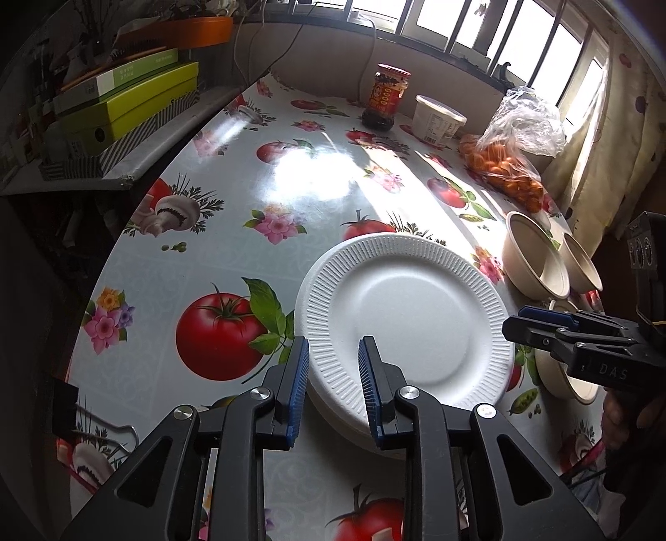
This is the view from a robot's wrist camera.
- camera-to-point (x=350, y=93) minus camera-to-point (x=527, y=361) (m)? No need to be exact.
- ~0.34m
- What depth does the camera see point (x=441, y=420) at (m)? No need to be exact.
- ~0.06m
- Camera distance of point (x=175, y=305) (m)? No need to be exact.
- ~0.17m
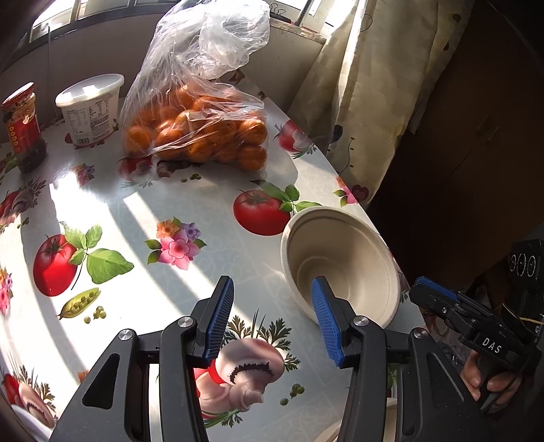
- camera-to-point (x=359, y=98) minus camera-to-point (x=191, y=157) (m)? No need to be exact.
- ~0.09m
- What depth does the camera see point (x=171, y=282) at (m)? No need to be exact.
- ~0.16m
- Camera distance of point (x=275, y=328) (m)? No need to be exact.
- ~0.17m
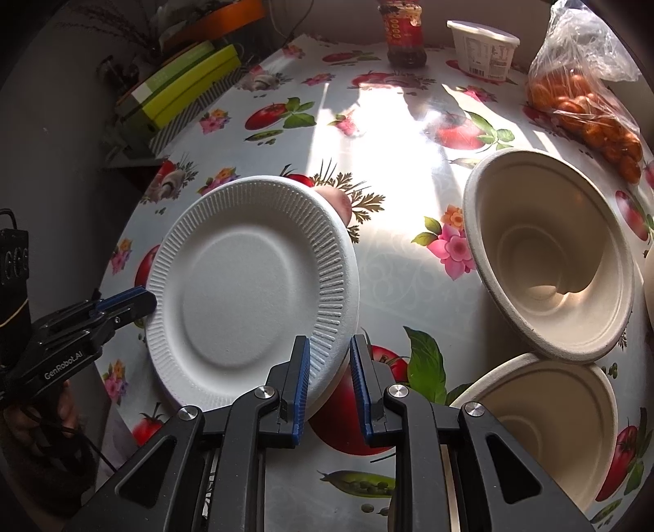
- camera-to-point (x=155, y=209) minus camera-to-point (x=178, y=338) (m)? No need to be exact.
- ~0.12m
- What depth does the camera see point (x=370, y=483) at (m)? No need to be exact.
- ~0.11m
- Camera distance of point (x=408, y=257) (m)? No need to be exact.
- ~0.16m
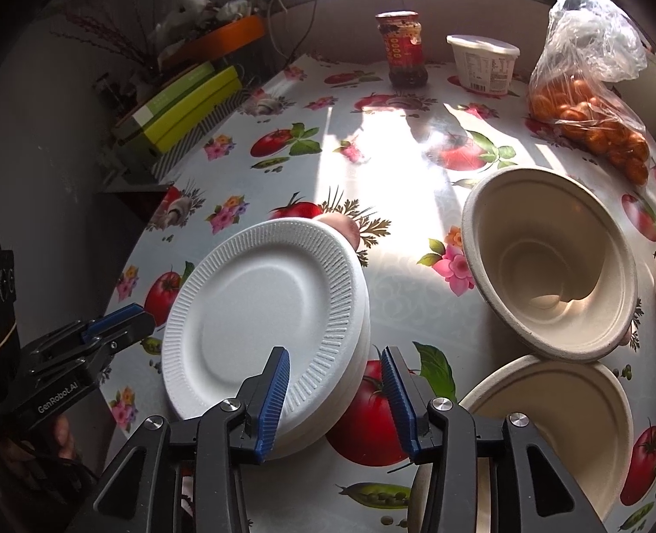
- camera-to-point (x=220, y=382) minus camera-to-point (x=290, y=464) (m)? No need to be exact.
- ~0.03m
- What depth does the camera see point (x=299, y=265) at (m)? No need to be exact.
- ~0.19m
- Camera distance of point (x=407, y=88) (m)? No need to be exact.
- ~0.35m
